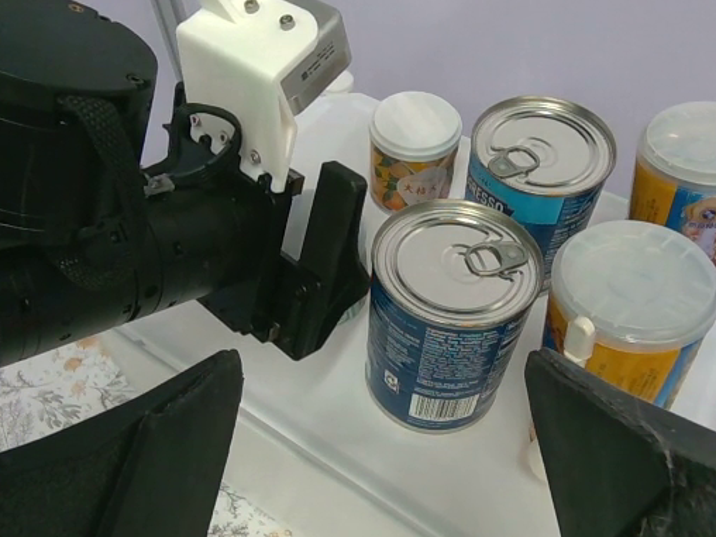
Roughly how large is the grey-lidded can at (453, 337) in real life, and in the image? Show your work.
True size: about 13.2 cm
Endpoints: (450, 430), (459, 200)
Apparent size = sqrt((459 - 450)^2 + (430 - 200)^2) = 230 px
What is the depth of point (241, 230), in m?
0.244
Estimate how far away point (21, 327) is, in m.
0.179
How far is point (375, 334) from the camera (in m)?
0.294
